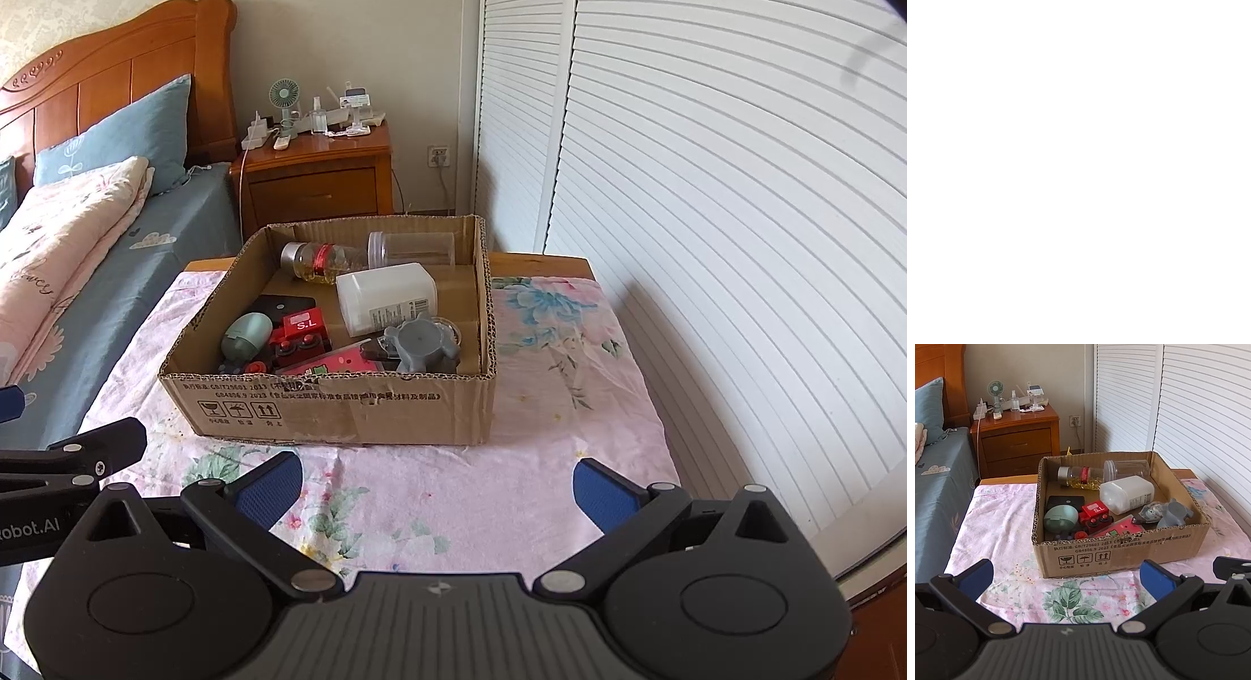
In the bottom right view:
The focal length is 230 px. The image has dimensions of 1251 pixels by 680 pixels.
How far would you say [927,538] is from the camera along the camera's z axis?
48.7cm

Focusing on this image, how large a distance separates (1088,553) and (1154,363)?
32.04 inches

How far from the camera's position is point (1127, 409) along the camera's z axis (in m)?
1.059

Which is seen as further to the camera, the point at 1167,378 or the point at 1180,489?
the point at 1167,378

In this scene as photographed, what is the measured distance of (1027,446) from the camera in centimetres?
116.9

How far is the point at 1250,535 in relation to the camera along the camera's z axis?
1.597 feet

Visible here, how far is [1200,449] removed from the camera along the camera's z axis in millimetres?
627

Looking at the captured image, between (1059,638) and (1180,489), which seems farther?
(1180,489)

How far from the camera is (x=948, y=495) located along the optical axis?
679 mm

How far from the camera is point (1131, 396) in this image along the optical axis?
97.8 centimetres

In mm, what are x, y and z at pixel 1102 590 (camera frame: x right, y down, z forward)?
(28, 109, 303)

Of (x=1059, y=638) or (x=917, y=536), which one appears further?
(x=917, y=536)

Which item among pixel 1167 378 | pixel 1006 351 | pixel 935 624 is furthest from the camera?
pixel 1006 351

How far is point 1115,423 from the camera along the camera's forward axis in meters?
1.237

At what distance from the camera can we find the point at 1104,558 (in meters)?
0.297

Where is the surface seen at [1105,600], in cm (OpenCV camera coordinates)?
(3.1, 12.0, 29.1)

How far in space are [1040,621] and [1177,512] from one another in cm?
23.6

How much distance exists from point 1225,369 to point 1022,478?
2.006 feet

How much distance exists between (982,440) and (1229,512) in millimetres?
1128

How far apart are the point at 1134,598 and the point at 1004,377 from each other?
143.6 centimetres

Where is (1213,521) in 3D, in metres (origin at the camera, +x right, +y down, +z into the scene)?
(0.264, 0.019, 0.405)

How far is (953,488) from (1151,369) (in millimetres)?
896

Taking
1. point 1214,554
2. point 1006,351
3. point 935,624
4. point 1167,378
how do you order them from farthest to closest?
point 1006,351, point 1167,378, point 1214,554, point 935,624
